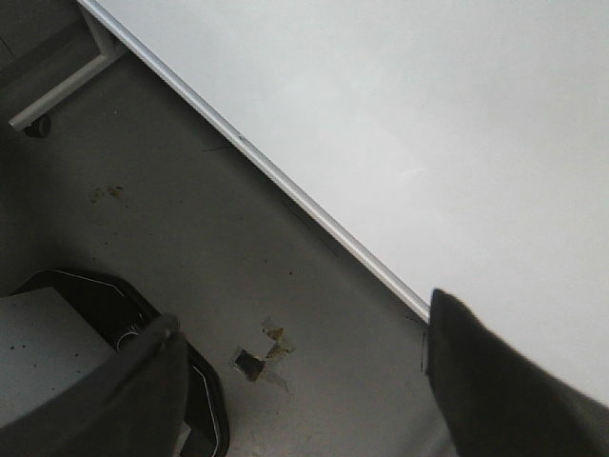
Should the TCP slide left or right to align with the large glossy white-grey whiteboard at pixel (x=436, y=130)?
right
